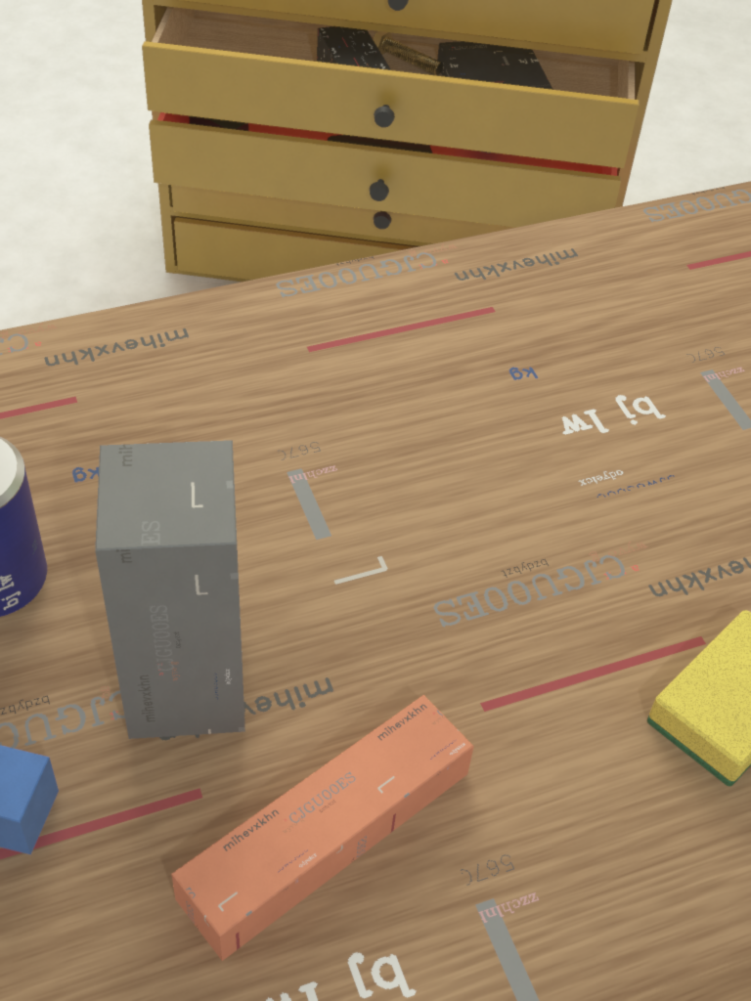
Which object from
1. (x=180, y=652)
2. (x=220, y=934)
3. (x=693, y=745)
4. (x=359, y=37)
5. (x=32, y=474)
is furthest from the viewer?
(x=359, y=37)

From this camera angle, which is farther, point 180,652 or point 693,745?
point 693,745

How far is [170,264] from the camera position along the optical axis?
6.869 ft

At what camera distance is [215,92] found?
1.729m

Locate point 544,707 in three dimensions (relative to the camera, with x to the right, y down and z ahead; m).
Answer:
(0.109, 0.133, 0.839)

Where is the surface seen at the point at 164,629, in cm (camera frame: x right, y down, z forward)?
(-11.7, 7.1, 72.2)

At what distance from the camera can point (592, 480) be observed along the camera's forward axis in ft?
3.177

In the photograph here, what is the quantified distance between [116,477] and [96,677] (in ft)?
0.634

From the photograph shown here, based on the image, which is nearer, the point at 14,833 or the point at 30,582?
the point at 14,833

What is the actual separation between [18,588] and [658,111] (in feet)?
6.501

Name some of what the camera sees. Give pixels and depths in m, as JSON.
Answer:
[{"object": "box", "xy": [321, 826], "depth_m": 0.738}]

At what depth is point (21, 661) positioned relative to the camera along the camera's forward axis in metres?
0.840

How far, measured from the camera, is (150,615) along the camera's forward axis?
2.331ft

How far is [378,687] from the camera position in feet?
2.762

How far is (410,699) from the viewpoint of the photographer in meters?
0.837

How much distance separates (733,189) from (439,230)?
79.2cm

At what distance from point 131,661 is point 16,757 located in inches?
3.46

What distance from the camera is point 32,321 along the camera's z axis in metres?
2.017
